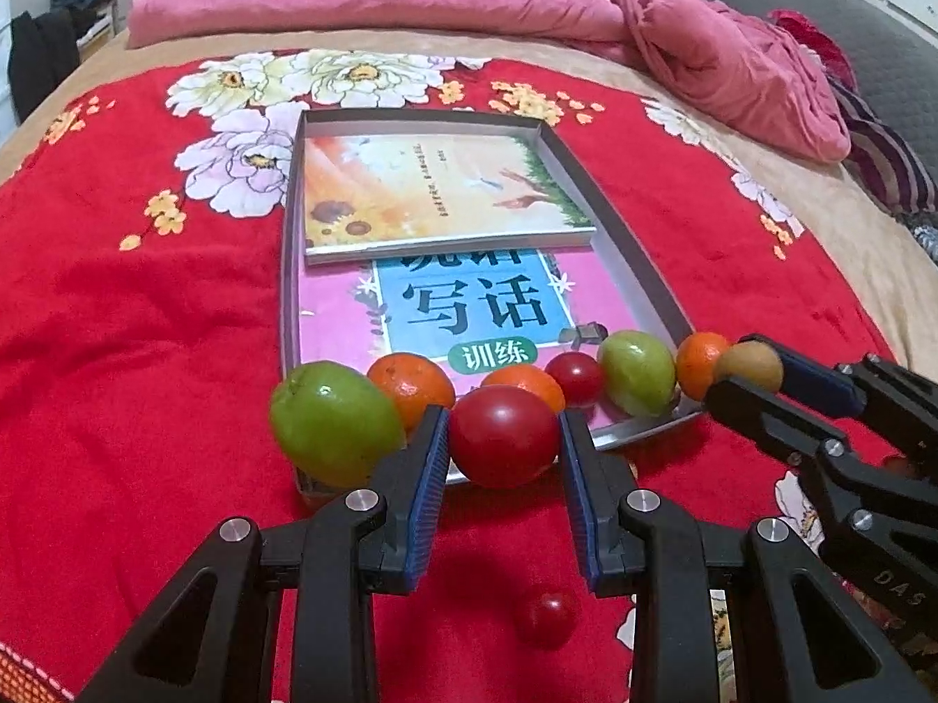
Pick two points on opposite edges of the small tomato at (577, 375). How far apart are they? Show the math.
Real span ≈ 3.2 cm
Endpoints: (564, 352), (595, 405)
Apparent span = √((595 - 564)² + (405 - 352)²) = 61 px
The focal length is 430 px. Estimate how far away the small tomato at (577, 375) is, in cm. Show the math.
Depth = focal length · real span / apparent span = 430 · 3.2 / 61 = 22.6 cm
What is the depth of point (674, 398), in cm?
22.0
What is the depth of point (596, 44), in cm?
72.0
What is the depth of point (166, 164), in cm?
24.5
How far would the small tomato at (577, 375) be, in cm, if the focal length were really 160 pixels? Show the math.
Depth = focal length · real span / apparent span = 160 · 3.2 / 61 = 8.4 cm
